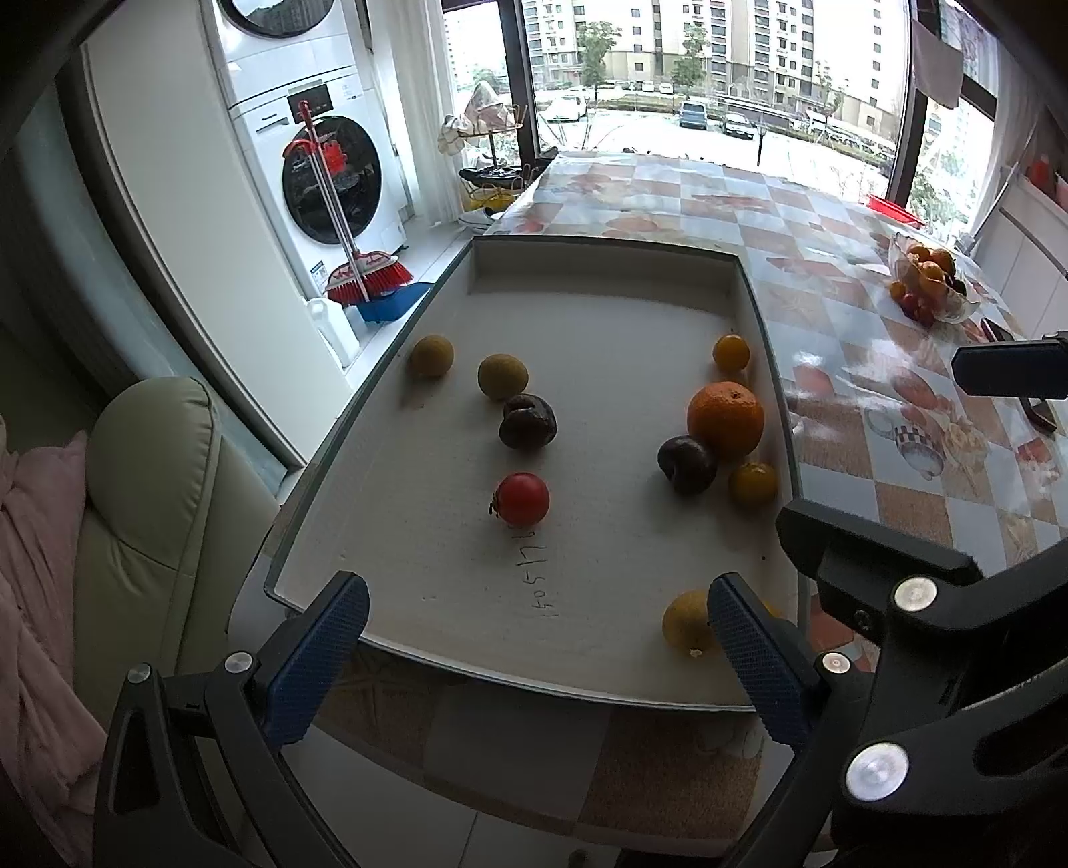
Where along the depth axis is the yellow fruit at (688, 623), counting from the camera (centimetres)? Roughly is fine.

About 13 cm from the camera.

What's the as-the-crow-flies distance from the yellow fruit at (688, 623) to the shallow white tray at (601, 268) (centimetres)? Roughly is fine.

My estimate is 25 cm.

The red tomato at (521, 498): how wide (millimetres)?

Around 24 mm, I'd say.

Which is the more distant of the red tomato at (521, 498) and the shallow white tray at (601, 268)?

The more distant is the shallow white tray.

